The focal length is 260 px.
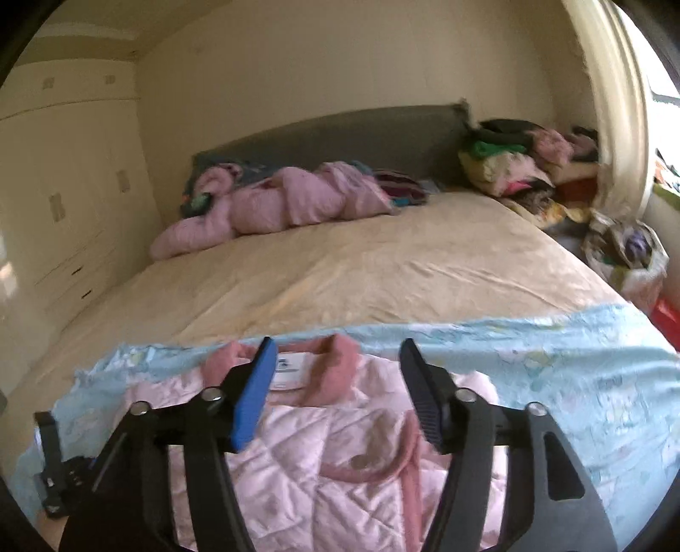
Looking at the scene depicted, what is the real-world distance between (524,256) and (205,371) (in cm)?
78.1

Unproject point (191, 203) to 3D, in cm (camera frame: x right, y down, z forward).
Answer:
(-83.2, -43.2, 127.3)

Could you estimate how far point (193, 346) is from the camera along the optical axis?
46.6cm

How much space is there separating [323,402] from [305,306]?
29.2 centimetres

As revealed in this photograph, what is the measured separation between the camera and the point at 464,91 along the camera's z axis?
142.2 centimetres

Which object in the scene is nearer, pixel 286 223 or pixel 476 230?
pixel 476 230

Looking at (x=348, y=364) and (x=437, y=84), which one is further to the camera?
(x=437, y=84)

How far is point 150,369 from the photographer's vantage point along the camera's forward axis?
1.291 ft

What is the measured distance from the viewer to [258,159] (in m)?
1.696

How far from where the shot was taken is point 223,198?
127.5cm

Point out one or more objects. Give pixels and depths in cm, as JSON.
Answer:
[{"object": "ribbed cuff", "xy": [382, 463], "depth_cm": 17.2}, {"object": "collar", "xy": [332, 361], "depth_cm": 33.9}]

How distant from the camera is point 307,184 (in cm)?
110.6

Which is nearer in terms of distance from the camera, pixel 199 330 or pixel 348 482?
pixel 348 482

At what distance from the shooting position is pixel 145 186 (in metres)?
1.986

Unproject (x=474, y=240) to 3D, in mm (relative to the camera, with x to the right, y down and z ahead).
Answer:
(428, -120, 735)

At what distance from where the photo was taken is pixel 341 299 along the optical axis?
1.858ft

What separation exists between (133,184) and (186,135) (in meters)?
0.718

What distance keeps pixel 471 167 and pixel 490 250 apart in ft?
3.183
